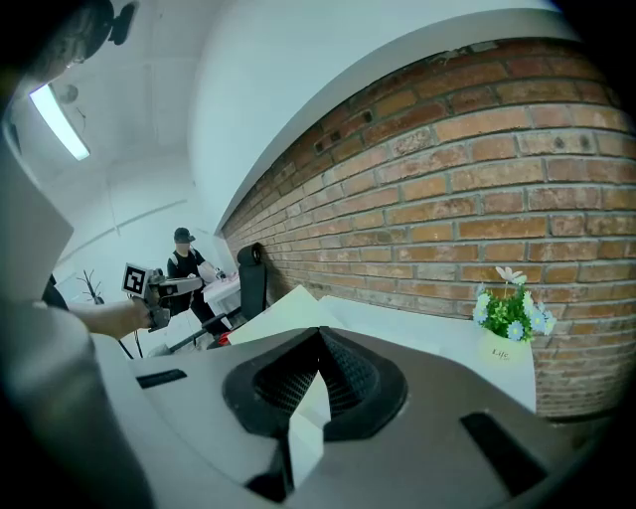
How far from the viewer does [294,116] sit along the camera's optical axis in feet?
1.064

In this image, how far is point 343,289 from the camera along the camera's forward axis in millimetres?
679

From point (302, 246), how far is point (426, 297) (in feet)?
1.920

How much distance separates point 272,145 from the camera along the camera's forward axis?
1.462 feet

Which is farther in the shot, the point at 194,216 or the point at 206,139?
the point at 194,216

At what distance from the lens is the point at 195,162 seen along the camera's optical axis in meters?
1.381

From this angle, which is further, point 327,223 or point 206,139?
point 206,139

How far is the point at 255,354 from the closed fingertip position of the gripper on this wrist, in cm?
4.7

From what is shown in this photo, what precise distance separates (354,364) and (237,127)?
86.4cm

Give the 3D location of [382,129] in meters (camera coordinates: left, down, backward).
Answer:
(-0.166, -0.333, -0.317)

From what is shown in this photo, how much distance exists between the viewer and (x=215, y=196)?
45.50 inches

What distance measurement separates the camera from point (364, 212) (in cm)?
46.2

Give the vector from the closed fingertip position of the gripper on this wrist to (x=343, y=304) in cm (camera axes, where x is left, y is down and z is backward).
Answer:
(-11.4, 17.1, -55.0)

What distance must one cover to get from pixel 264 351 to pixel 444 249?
1.476ft

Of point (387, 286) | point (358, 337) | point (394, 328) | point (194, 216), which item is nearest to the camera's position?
point (358, 337)

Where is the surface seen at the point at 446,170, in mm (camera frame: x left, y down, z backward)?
(-295, -196, -262)

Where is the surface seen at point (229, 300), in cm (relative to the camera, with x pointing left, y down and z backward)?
(160.1, 81.1, -238.4)

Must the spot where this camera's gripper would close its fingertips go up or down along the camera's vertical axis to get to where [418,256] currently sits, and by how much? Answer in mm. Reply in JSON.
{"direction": "up", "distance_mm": 47}

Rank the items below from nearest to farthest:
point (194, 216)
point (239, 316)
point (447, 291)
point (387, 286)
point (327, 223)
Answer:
1. point (447, 291)
2. point (387, 286)
3. point (327, 223)
4. point (194, 216)
5. point (239, 316)

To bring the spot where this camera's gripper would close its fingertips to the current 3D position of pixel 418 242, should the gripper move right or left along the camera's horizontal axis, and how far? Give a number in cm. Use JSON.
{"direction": "right", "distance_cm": 28.4}

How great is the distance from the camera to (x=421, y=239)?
0.369 metres

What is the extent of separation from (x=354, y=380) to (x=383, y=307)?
1.808ft

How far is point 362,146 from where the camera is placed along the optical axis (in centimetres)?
37.5

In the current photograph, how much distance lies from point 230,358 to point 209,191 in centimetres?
176.5

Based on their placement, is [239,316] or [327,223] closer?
[327,223]

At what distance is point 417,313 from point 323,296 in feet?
1.498

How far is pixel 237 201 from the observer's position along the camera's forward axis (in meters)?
0.984
